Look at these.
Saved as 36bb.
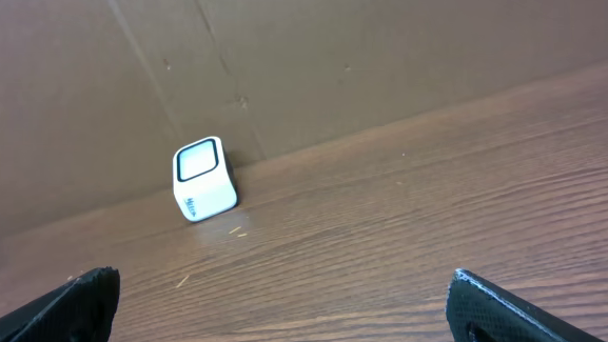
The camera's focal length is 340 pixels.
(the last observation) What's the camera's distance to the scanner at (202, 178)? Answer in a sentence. The depth at the scanner at (202, 178) is 532 mm.
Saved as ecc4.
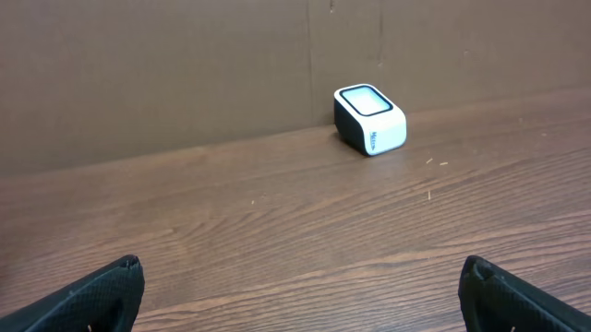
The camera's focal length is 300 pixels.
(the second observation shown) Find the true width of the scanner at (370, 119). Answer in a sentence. The estimated width of the scanner at (370, 119) is 115 mm.
